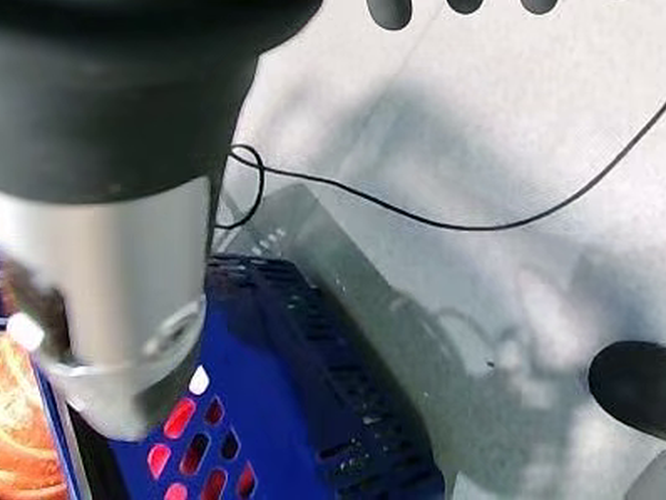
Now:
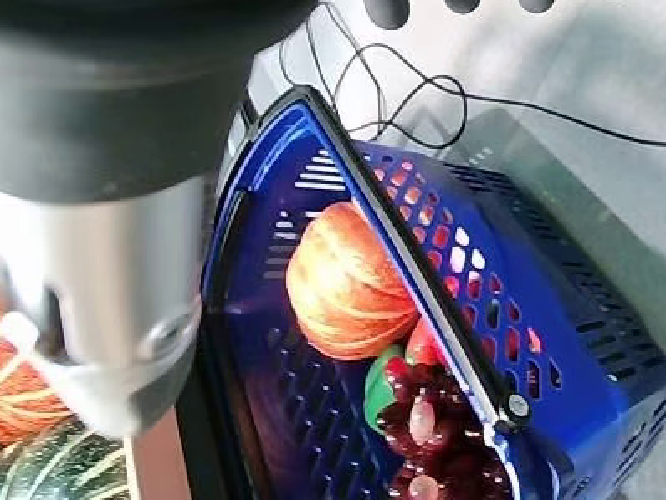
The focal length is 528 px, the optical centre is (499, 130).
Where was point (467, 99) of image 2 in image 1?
[265, 173]
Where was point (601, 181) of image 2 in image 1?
[394, 266]
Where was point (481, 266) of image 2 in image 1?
[194, 385]
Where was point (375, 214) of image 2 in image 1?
hidden
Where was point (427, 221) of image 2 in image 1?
hidden
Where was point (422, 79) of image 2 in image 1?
hidden
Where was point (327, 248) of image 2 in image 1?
[7, 364]
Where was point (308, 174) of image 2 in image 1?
hidden
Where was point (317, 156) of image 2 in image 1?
hidden
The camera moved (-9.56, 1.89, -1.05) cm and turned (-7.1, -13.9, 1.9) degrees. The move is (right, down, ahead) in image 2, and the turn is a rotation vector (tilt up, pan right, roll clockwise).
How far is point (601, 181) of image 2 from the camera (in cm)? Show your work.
Match in image 1: (394, 266)
Lens distortion: small
Without the rotation = (394, 266) rotated by (7.1, 13.9, -1.9) degrees = (528, 197)
Disparity in x = 528 - 601 = -73 px
Pixels from centre = 528 - 499 = 29 px
Depth = (focal length · move right - pixels from centre · move ahead) / disparity = (528 · (-9.56) - 29 · (-1.05)) / (-73) = (-5047.68 - (-30.45)) / (-73) = -5017.23 / (-73) = 68.7 cm
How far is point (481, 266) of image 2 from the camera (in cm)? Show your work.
Match in image 1: (194, 385)
Lens distortion: small
Without the rotation = (194, 385) rotated by (7.1, 13.9, -1.9) degrees = (362, 295)
Disparity in x = 362 - 481 = -119 px
Pixels from centre = 362 - 499 = -137 px
Depth = (focal length · move right - pixels from centre · move ahead) / disparity = (528 · (-9.56) - (-137) · (-1.05)) / (-119) = (-5047.68 - 143.85) / (-119) = -5191.53 / (-119) = 43.6 cm
